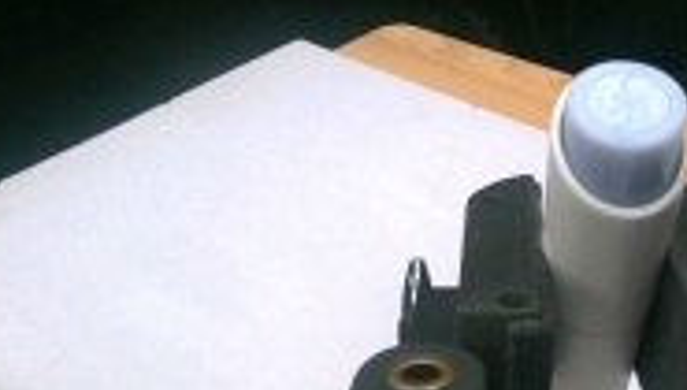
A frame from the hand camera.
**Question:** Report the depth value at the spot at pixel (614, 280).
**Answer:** 3.3 in from the camera.

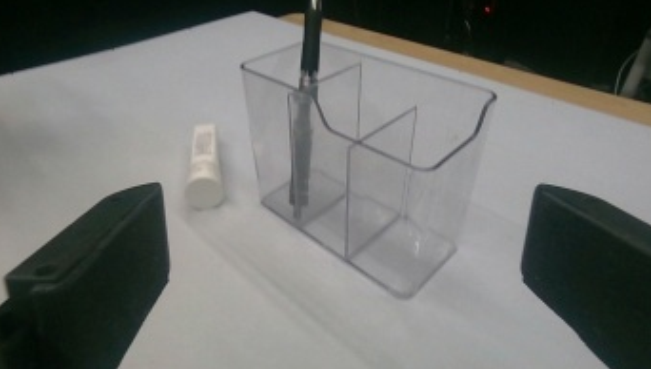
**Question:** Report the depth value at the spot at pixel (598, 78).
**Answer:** 65.1 in from the camera.

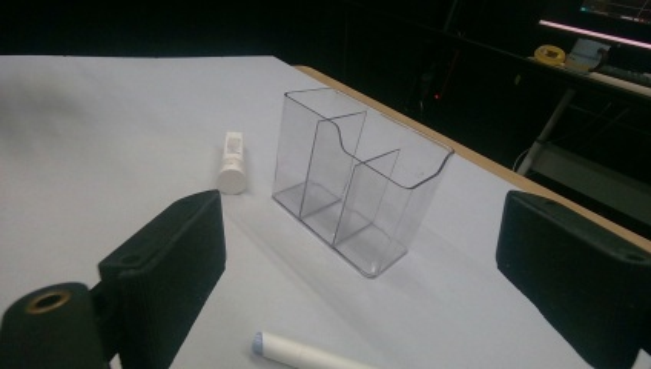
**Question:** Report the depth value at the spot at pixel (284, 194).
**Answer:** 11.8 in from the camera.

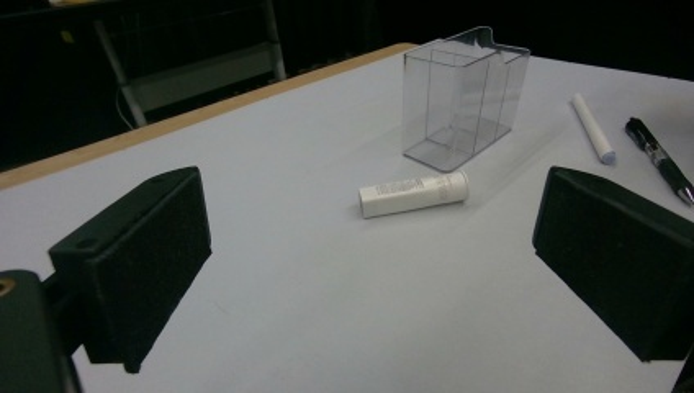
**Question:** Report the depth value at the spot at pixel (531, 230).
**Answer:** 10.7 in from the camera.

